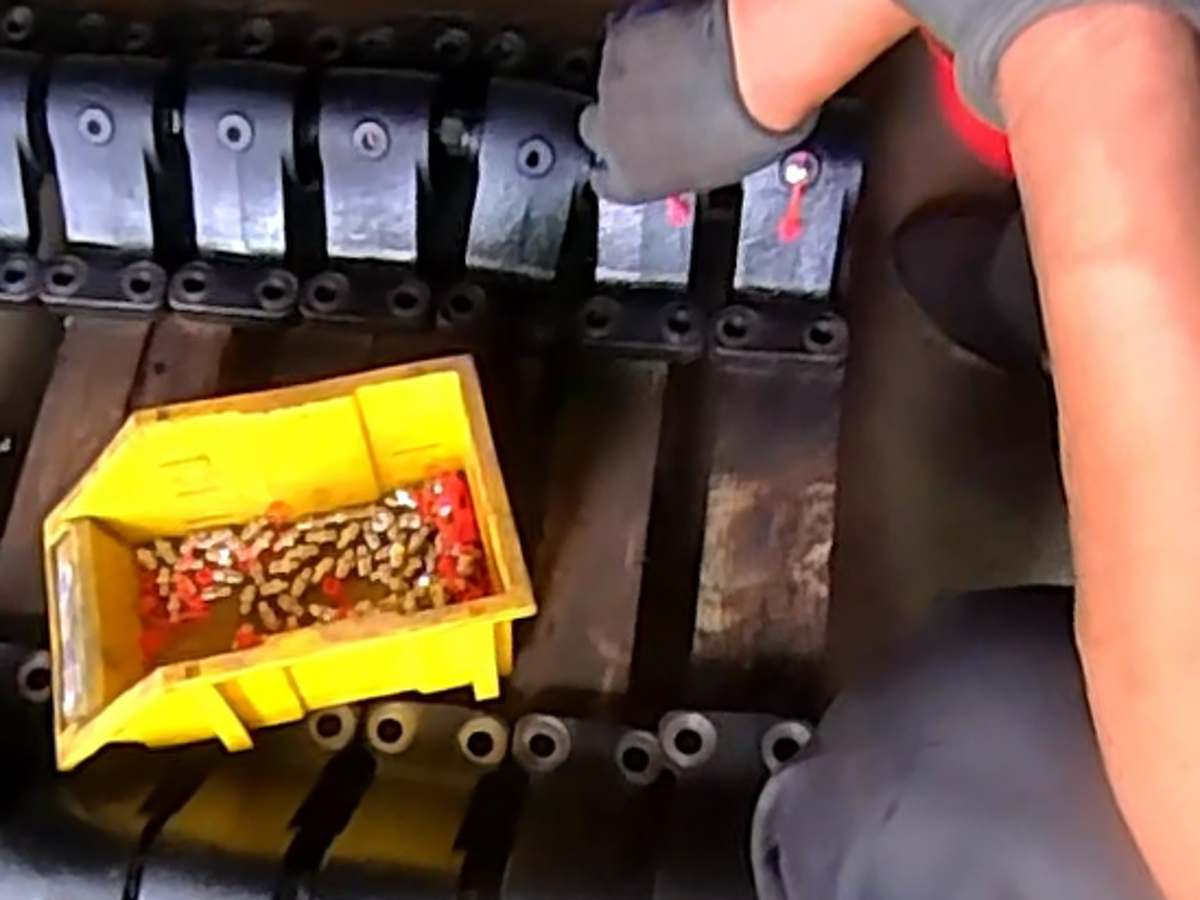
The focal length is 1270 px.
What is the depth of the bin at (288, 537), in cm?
66.5
